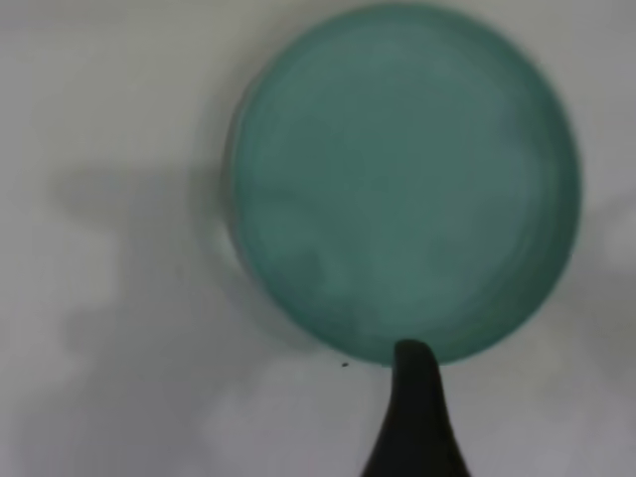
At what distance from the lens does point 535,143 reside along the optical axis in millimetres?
372

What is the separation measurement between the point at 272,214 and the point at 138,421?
0.134 m

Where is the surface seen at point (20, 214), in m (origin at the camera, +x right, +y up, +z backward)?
(-0.157, 0.016, -0.317)

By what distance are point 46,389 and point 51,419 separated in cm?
1.7

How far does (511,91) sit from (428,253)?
10.9cm

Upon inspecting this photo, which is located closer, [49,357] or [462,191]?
[49,357]

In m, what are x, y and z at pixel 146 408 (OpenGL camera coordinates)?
(-0.097, -0.089, -0.332)

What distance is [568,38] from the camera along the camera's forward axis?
382 millimetres

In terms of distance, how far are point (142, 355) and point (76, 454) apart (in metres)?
0.061

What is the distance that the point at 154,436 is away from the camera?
333 millimetres

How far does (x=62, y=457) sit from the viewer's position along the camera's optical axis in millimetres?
324

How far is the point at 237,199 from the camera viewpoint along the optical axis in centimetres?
33.5

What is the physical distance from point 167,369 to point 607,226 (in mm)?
282

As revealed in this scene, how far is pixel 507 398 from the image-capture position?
0.378m

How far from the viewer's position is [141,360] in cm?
33.1

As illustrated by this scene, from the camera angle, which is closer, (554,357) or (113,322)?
(113,322)

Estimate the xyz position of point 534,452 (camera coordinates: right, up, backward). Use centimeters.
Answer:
(13.0, -12.9, -38.3)

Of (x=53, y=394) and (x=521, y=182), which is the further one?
(x=521, y=182)

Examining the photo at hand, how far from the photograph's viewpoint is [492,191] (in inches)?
14.44

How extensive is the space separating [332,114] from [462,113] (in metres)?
0.079

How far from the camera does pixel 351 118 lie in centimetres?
34.8
